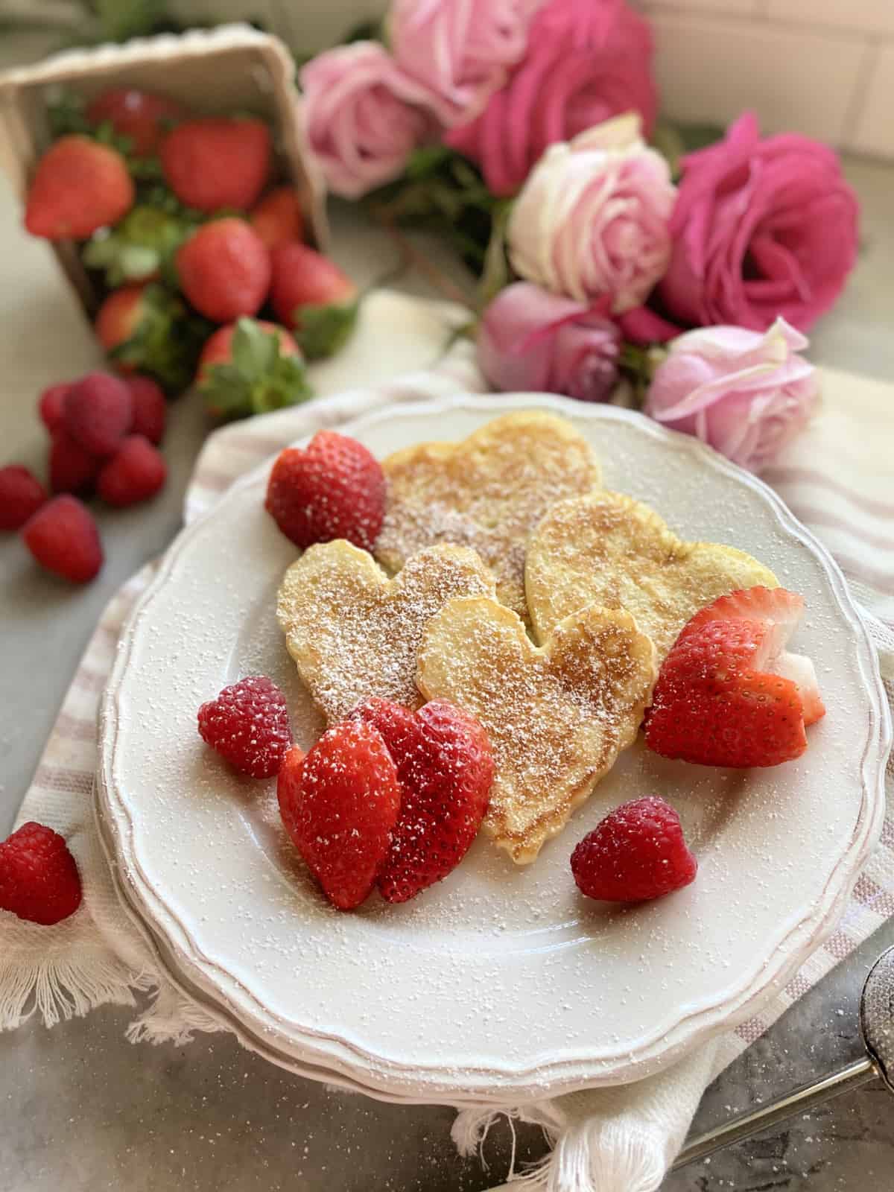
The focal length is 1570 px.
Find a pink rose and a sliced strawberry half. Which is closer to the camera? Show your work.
Pink rose: at (761, 232), depth ≈ 50.3 cm
Sliced strawberry half: at (736, 685), depth ≈ 39.7 cm
Depths: 39.7 < 50.3
Answer: sliced strawberry half
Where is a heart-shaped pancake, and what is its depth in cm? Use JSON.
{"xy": [540, 705], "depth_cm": 41.6}
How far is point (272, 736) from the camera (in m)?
0.414
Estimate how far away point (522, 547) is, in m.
0.452
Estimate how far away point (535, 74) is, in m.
0.535
